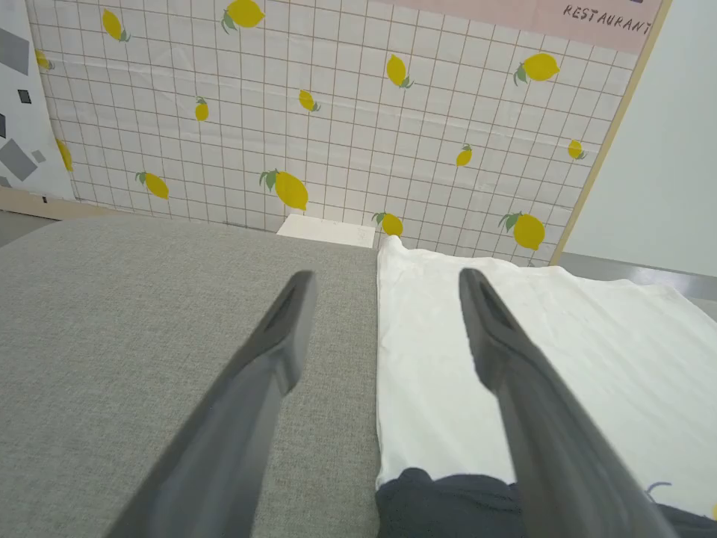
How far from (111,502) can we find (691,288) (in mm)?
1543

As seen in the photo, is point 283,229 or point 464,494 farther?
point 283,229

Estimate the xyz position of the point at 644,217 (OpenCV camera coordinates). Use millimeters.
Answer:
(843, -153, 1028)

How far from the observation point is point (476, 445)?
212 millimetres

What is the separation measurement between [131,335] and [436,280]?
0.26 meters

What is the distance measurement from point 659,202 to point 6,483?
1.36m

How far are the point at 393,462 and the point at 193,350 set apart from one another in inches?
5.96

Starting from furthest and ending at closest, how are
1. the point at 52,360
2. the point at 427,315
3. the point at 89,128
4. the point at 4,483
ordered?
the point at 89,128
the point at 427,315
the point at 52,360
the point at 4,483

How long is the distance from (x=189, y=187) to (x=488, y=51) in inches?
30.11

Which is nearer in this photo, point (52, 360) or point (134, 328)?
point (52, 360)

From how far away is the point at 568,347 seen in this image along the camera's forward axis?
0.30 metres

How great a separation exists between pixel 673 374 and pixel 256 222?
887 mm

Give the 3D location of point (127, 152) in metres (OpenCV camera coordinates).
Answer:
(-0.571, -0.288, 0.909)

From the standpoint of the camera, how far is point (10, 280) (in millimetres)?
301

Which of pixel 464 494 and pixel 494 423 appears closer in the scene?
pixel 464 494

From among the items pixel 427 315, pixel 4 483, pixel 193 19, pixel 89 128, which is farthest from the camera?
pixel 89 128

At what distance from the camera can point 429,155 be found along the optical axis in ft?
2.71

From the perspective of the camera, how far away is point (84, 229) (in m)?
0.39

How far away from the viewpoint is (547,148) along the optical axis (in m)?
0.79

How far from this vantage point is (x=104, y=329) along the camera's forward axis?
264mm

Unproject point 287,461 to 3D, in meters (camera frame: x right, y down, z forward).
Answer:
(-0.037, 0.102, 0.199)

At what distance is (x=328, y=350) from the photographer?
0.881 feet

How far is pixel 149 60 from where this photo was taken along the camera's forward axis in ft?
2.56
